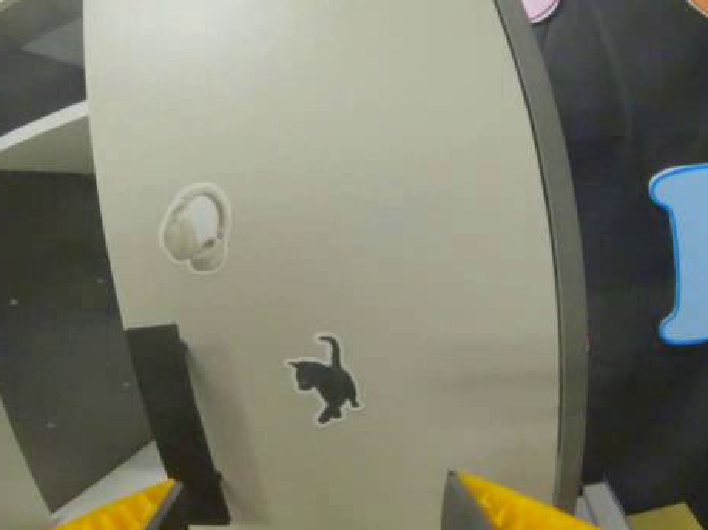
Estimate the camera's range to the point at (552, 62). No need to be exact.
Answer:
63 cm.
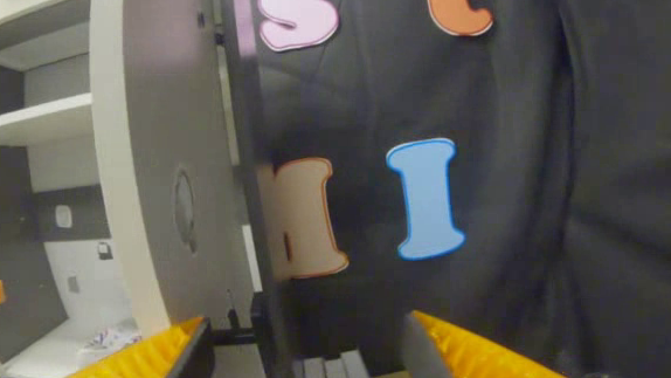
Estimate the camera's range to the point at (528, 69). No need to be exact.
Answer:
67 cm.
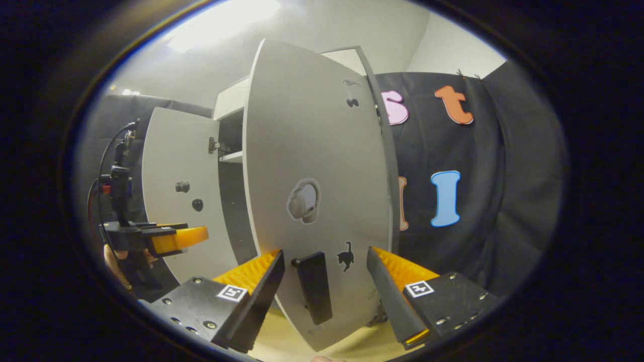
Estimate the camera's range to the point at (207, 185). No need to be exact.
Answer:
43 cm.
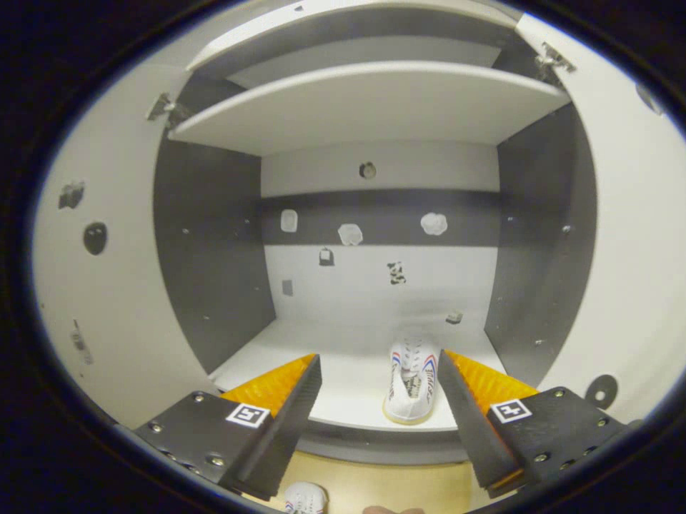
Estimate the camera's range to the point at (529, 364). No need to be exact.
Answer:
20 cm.
